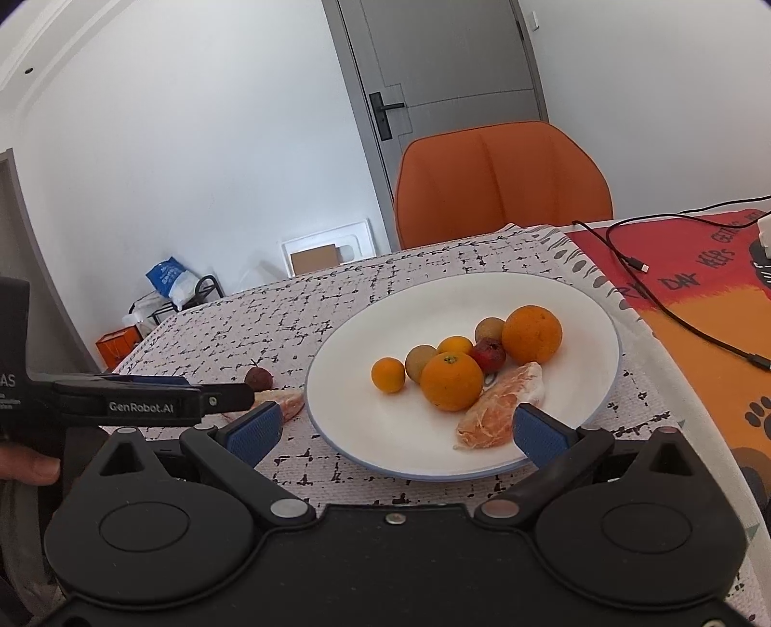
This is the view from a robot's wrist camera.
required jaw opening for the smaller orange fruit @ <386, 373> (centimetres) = 2.4
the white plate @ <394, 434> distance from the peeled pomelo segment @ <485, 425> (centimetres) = 6.1
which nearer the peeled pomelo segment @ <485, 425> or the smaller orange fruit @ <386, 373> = peeled pomelo segment
